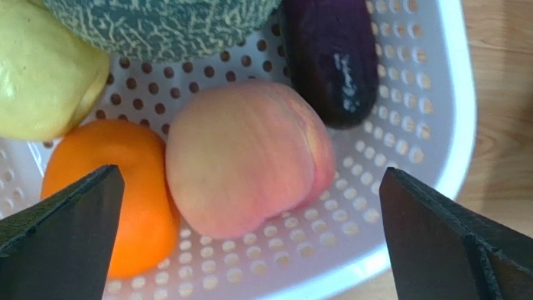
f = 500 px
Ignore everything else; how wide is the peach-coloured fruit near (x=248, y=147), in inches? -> 3 inches
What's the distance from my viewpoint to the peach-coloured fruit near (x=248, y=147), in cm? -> 20 centimeters
